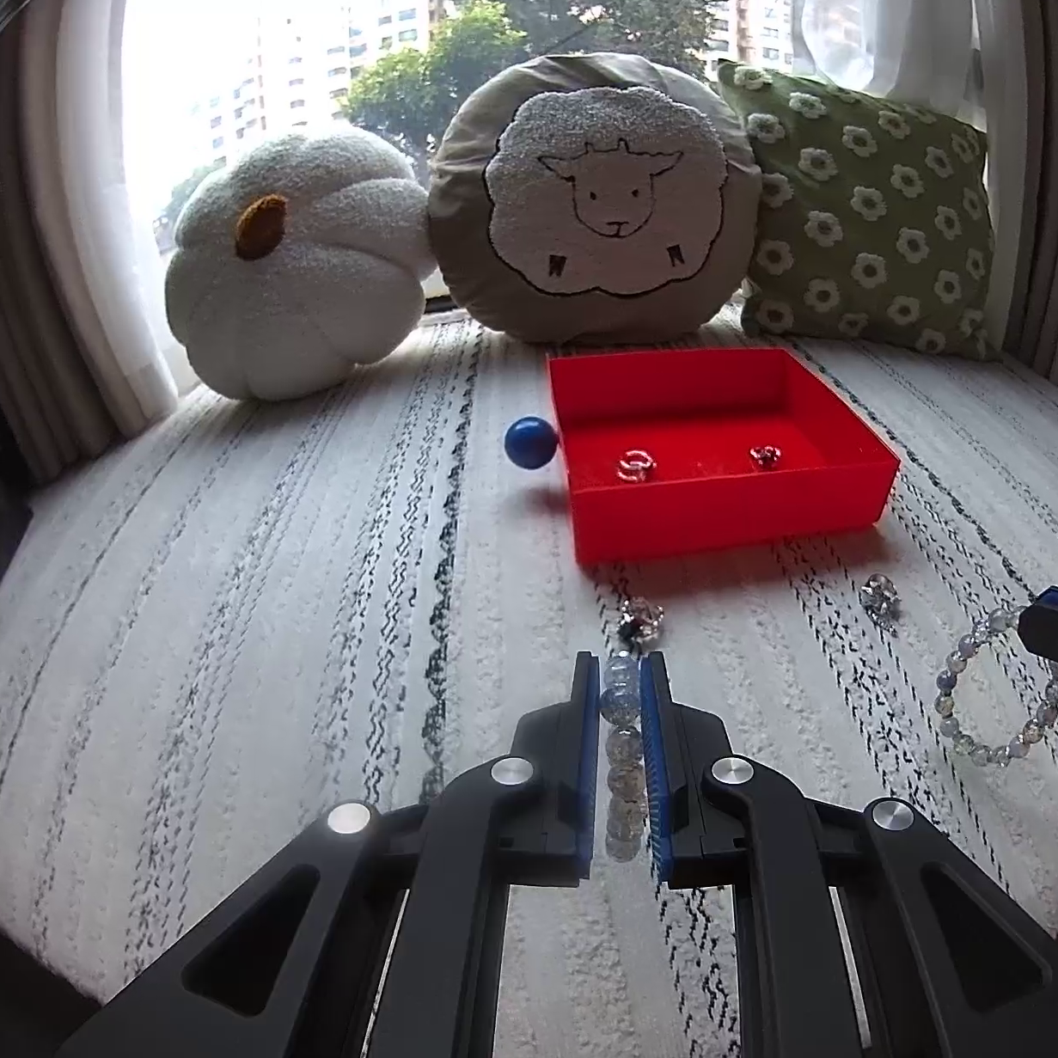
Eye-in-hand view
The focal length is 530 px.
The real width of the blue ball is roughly 3.4cm.
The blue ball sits 32.7cm from the camera.
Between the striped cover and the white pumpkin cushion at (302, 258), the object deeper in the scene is the white pumpkin cushion.
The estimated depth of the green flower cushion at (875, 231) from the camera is 49.1cm.
